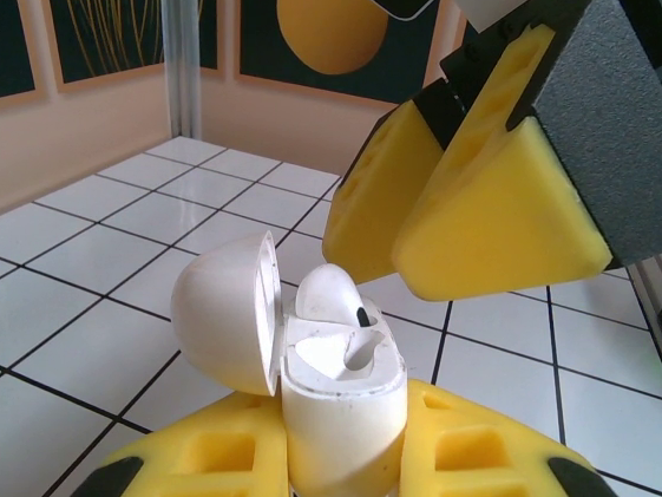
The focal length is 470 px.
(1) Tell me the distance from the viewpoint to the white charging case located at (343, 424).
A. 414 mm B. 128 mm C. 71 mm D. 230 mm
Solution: C. 71 mm
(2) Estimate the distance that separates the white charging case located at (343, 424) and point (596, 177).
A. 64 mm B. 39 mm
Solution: A. 64 mm
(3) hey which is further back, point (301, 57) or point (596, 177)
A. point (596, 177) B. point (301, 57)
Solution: B. point (301, 57)
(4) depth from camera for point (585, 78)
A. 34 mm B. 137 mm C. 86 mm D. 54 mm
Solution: C. 86 mm
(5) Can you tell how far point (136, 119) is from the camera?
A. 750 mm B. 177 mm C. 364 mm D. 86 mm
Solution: A. 750 mm
